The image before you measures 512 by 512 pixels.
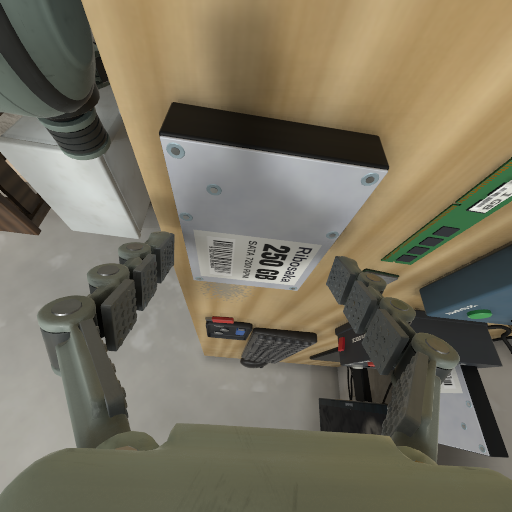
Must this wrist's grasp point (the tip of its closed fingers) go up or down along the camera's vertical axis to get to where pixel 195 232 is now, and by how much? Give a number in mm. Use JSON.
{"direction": "up", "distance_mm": 21}

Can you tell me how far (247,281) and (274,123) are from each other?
137mm

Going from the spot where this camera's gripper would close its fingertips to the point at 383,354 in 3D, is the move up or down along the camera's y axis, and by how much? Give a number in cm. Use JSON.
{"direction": "down", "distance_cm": 3.6}

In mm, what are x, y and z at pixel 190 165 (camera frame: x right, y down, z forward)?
(-30, -41, 109)

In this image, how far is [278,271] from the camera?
0.196 meters

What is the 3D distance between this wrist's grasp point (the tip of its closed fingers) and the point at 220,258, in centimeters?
4.3

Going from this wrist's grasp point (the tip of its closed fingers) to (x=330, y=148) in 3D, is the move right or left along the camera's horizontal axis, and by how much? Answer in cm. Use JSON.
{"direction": "right", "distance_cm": 3.4}

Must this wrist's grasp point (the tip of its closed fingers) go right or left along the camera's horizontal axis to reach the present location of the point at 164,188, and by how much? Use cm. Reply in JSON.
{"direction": "left", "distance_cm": 6.1}

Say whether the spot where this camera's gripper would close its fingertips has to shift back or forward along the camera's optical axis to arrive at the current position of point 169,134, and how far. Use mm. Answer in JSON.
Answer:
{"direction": "back", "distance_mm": 51}

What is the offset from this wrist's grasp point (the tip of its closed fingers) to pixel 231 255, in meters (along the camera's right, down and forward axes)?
(-0.018, -0.006, 0.028)

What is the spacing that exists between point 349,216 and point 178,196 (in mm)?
94

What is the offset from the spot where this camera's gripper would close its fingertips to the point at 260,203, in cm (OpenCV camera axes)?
(0.3, -3.4, -2.2)

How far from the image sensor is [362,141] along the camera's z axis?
0.370 ft

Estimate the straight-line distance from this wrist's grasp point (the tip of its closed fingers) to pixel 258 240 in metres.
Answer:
0.018

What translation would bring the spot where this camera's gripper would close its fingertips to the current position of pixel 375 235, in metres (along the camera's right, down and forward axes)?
(0.096, -0.022, 0.041)

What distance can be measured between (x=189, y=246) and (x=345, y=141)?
11.7 centimetres

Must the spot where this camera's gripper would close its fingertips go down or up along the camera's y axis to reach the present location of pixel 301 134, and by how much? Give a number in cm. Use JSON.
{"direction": "up", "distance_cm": 6.1}

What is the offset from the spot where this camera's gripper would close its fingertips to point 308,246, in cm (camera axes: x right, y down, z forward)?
(3.6, -1.2, 1.2)

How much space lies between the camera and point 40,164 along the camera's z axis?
2.169 ft

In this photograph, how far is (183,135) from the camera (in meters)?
0.099
